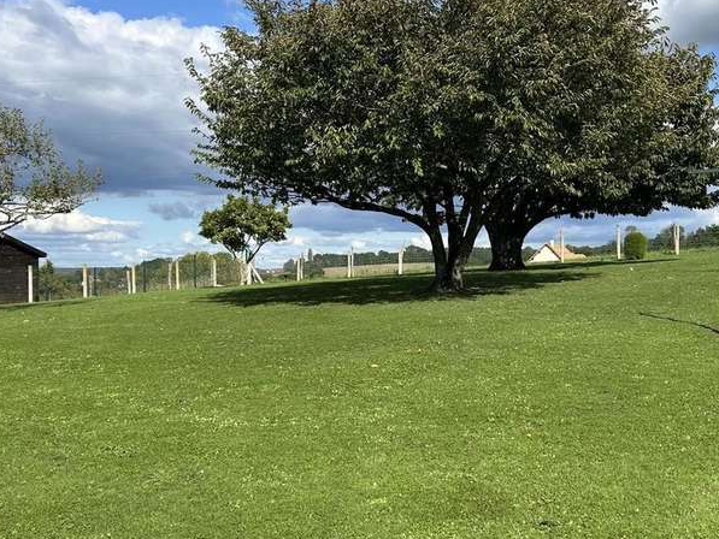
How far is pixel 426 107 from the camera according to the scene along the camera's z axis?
46.4ft

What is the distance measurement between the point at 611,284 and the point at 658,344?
9591 mm

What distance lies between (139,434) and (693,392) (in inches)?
181

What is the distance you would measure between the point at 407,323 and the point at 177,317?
6.44 m

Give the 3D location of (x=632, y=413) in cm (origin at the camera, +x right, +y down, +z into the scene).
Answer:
(214, 113, 584)

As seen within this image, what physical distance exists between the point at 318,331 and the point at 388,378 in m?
4.53

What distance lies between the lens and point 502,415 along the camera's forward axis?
6133 mm

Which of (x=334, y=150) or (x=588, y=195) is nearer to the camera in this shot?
(x=334, y=150)

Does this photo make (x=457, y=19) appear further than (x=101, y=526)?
Yes

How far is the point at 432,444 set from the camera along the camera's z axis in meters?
5.53

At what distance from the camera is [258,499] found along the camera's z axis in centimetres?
471

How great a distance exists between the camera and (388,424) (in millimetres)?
6152

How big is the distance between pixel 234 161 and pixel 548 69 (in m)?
7.80

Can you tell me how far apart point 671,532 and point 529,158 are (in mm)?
11736

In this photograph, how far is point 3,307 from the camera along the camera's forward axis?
3170 centimetres

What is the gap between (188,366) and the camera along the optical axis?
9.59 meters

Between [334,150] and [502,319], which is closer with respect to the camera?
[502,319]

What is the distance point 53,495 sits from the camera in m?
5.13

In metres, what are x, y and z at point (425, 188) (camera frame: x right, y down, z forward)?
(1.49, -1.80, 17.12)

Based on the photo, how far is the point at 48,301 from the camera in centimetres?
3826

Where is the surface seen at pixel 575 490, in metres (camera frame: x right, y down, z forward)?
(1.26, 1.29, 4.39)

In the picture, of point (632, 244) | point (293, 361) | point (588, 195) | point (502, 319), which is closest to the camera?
point (293, 361)

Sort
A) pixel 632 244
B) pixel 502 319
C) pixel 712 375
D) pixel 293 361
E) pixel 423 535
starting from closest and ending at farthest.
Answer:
1. pixel 423 535
2. pixel 712 375
3. pixel 293 361
4. pixel 502 319
5. pixel 632 244
